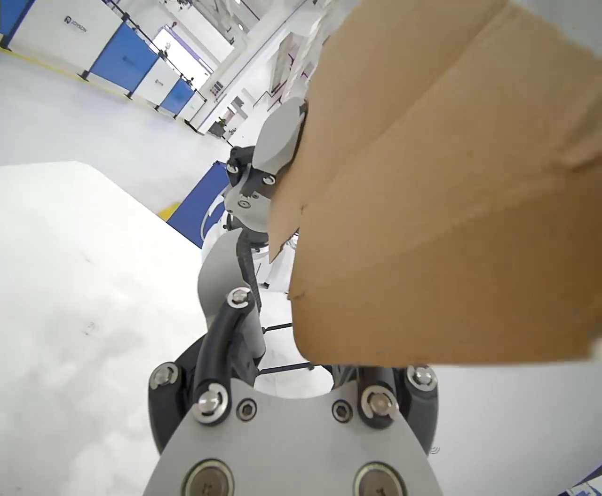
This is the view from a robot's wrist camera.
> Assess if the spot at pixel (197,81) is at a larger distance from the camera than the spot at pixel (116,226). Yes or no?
yes
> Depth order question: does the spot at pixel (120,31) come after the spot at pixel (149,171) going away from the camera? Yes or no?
yes
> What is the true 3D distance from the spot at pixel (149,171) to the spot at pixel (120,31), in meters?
2.52m
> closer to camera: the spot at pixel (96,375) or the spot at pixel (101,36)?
the spot at pixel (96,375)
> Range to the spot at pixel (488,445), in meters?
0.23m
